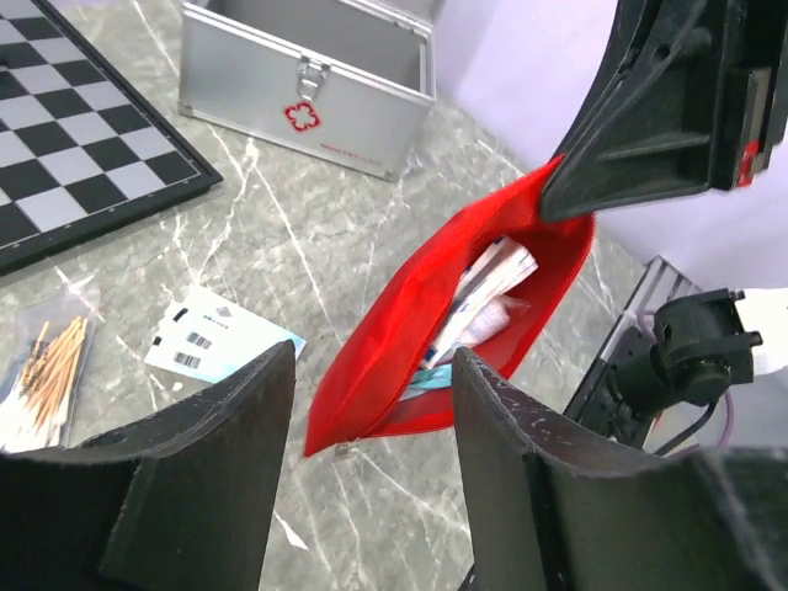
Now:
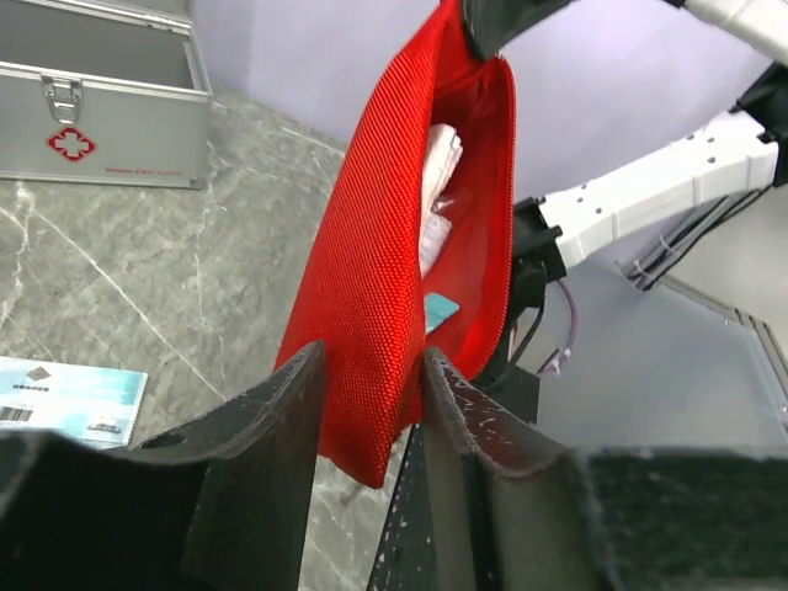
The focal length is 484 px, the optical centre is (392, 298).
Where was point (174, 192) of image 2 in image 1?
[368, 179]
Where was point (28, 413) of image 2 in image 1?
[208, 343]
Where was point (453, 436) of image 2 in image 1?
on the gripper
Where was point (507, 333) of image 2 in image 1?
[646, 418]
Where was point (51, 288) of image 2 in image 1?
[250, 239]
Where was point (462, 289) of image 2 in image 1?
moved
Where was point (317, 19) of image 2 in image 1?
[548, 44]
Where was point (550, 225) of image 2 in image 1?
[747, 330]
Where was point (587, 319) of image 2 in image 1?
[744, 434]
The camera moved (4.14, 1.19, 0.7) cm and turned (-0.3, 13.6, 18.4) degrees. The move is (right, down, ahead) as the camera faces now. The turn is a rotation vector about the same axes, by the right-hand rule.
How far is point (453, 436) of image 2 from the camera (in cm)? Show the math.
Same point in image 1: it moves with the camera, so can't triangulate
Estimated depth: about 8.1 cm
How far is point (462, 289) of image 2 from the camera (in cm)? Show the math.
Same point in image 1: it moved, so can't triangulate
Estimated depth: about 20.2 cm
